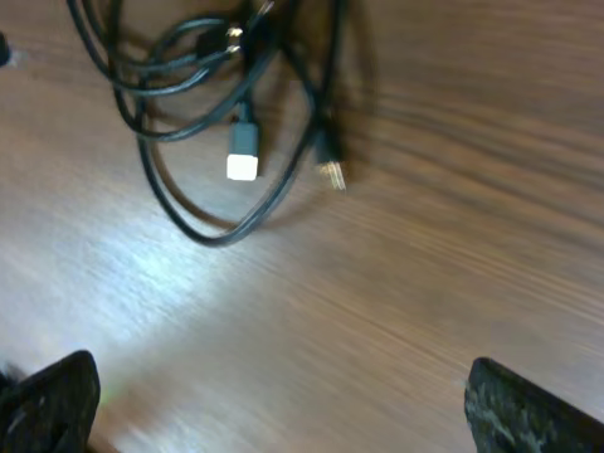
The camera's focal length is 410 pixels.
fingertip-to-gold-tipped plug at x=330, y=169 distance: 11 cm.
